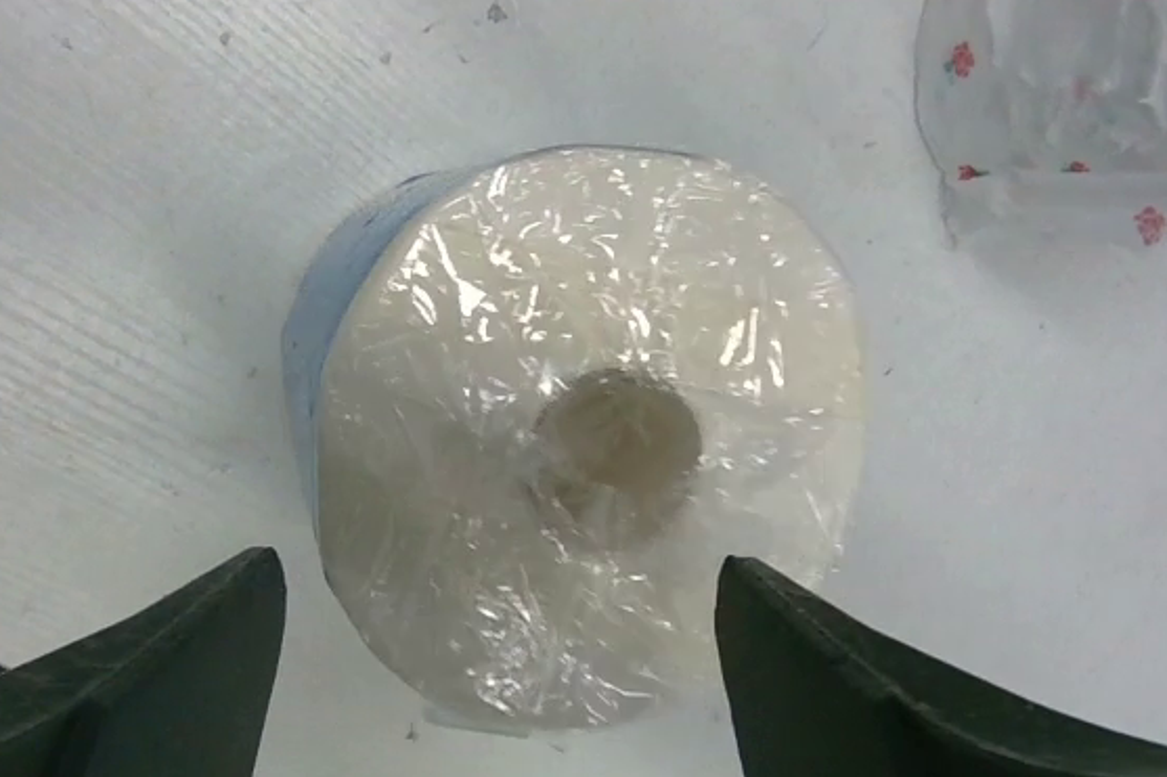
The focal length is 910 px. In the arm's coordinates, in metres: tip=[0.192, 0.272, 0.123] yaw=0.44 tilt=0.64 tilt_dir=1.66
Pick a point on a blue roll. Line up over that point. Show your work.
Blue roll: at (585, 447)
Spot straight below the gripper: (479, 537)
Error right in the image ≈ 0.019 m
Error up in the image ≈ 0.015 m
Image right, in the arm's axes = (cos(yaw), sin(yaw)) = (cos(0.44), sin(0.44)) = (0.905, 0.426)
Image up, in the arm's axes = (-sin(yaw), cos(yaw)) = (-0.426, 0.905)
Move = error right × image right + error up × image up = 0.019 × (0.905, 0.426) + 0.015 × (-0.426, 0.905) = (0.011, 0.022) m
Target = tip + move = (0.192, 0.272) + (0.011, 0.022) = (0.203, 0.294) m
Length of the move = √(0.011² + 0.022²) = 0.025 m
Lined up before moving (within 0.02 m)? 0.025 ≥ 0.02, so no
